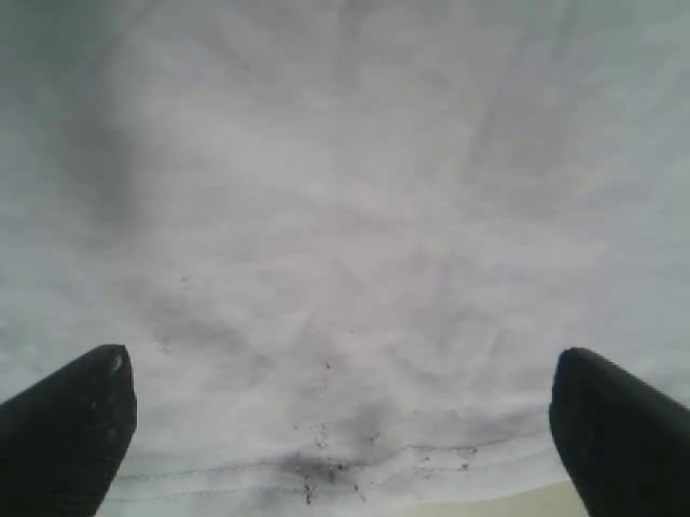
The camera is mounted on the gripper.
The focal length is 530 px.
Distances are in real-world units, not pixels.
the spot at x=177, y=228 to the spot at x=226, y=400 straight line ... 5 cm.
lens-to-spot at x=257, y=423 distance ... 15 cm.
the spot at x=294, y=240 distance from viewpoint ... 14 cm.
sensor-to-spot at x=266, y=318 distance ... 15 cm.
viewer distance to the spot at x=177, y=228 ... 14 cm.
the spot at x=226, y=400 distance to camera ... 15 cm.
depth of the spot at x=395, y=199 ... 14 cm.
